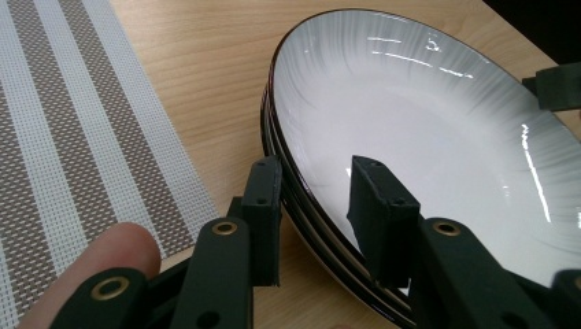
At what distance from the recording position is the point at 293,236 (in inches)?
5.56

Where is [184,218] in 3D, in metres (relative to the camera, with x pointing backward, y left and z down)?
(-0.127, 0.045, 0.023)

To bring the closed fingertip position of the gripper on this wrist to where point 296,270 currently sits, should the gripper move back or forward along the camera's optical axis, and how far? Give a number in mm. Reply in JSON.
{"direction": "forward", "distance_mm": 20}

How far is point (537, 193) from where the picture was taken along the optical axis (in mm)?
172

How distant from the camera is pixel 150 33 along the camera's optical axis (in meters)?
0.179

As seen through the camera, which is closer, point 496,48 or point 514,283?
point 514,283

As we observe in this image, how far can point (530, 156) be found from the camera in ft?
0.589

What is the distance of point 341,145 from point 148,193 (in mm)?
96

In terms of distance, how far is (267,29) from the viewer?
221 millimetres

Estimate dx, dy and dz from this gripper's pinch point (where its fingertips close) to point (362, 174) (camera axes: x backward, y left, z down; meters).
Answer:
(0.026, -0.011, -0.005)

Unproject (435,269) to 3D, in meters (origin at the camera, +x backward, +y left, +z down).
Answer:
(-0.058, -0.028, 0.021)

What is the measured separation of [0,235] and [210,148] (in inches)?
3.27

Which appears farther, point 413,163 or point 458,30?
point 458,30

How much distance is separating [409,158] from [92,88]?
0.569 ft

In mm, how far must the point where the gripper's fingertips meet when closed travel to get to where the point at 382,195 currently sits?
41

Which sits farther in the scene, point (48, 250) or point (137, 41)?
point (137, 41)

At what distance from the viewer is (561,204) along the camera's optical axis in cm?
16.6

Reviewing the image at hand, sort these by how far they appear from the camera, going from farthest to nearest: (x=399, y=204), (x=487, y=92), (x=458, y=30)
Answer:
(x=458, y=30) > (x=487, y=92) > (x=399, y=204)

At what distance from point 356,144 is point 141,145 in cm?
10.9

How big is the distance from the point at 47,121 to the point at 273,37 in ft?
0.487

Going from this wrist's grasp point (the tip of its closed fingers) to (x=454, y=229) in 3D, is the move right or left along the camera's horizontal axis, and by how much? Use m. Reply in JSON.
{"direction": "right", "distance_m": 0.027}

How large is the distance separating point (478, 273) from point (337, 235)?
1.52 inches

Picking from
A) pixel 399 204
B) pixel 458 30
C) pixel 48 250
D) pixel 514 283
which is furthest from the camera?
pixel 458 30

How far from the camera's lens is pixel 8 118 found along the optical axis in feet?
0.410

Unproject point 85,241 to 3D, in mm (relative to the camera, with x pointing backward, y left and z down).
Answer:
(-110, 77, 29)

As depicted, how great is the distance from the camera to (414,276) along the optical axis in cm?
7.1

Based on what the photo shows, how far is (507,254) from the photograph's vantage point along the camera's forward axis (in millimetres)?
146
